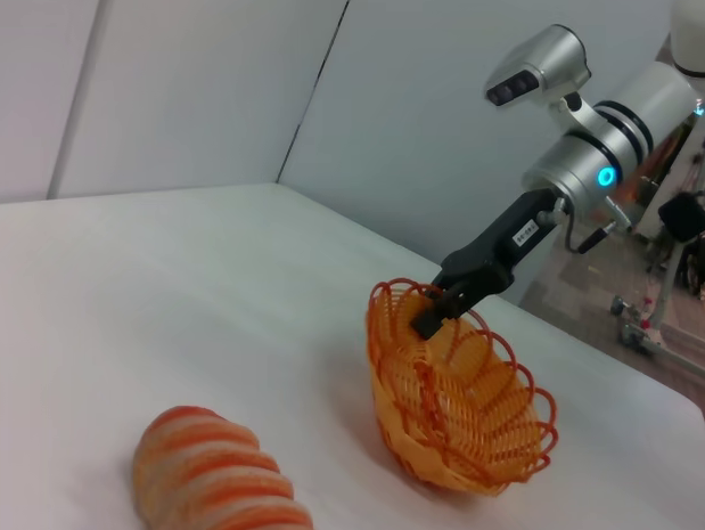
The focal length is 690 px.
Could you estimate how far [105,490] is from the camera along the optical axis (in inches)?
11.73

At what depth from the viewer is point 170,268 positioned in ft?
1.751

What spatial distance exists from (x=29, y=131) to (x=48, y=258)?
0.106m

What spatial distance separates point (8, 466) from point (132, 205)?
36.9cm

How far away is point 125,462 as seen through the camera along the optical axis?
1.048 ft

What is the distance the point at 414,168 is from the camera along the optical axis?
88.6 cm

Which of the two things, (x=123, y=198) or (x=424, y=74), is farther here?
(x=424, y=74)

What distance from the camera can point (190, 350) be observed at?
43.4cm

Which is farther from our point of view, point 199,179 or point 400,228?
point 400,228

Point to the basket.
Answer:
[459,400]

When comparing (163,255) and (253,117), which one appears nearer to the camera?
(163,255)

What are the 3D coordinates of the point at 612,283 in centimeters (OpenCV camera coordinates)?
(173.3, 12.2, 469.5)

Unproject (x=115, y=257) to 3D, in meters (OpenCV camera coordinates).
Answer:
(-0.175, -0.006, 0.514)

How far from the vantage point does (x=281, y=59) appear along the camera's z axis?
2.534ft

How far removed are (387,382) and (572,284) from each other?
402.1cm

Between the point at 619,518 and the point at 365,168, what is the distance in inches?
21.59

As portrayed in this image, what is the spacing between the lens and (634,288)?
476.5 centimetres

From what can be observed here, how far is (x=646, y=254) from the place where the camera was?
546.8 cm
